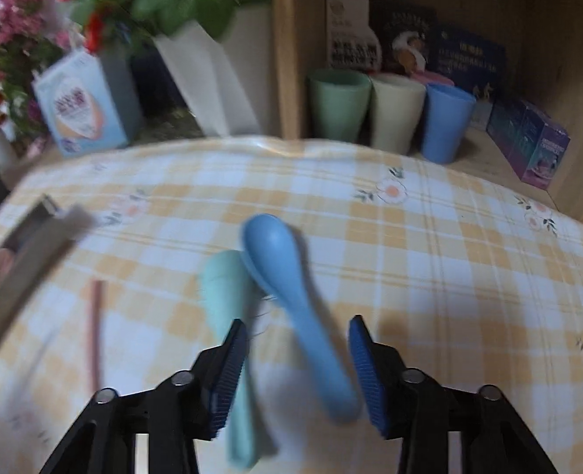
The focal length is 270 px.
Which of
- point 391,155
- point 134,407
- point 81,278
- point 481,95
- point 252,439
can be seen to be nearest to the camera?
point 134,407

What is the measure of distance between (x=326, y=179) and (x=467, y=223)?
0.470 ft

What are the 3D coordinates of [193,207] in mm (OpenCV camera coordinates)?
(-93, -29, 245)

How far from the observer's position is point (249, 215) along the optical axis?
23.2 cm

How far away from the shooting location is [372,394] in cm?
7.5

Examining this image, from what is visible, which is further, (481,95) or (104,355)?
(481,95)

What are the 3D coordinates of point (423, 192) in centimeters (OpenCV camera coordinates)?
(13.1, -4.7, 24.5)

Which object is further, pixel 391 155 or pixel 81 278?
pixel 391 155

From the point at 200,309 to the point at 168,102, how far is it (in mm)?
535

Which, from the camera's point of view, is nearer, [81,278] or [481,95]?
[81,278]

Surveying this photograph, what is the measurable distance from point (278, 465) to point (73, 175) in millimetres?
496

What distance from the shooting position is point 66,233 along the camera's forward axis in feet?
0.784

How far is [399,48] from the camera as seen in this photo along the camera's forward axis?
1.082ft

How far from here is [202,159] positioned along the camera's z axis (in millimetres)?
296

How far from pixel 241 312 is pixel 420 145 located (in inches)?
12.68

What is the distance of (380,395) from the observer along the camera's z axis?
0.068 m

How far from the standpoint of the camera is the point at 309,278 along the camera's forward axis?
186mm

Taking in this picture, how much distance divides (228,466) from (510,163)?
0.545 meters

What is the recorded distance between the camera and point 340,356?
14.6cm

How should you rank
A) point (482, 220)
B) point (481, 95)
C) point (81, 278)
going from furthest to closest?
point (481, 95)
point (482, 220)
point (81, 278)

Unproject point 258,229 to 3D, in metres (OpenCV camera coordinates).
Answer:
(-0.024, -0.005, 0.194)

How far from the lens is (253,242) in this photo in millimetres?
189

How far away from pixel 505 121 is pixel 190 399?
57.9 centimetres
